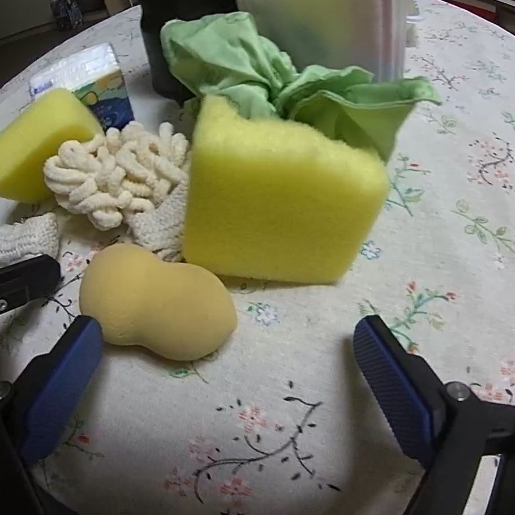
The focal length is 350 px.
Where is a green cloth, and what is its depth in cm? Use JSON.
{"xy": [218, 55], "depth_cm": 14.6}
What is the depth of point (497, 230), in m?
0.14
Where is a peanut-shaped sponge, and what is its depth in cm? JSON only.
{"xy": [176, 310], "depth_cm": 10.7}
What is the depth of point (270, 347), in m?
0.12
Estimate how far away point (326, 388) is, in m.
0.11
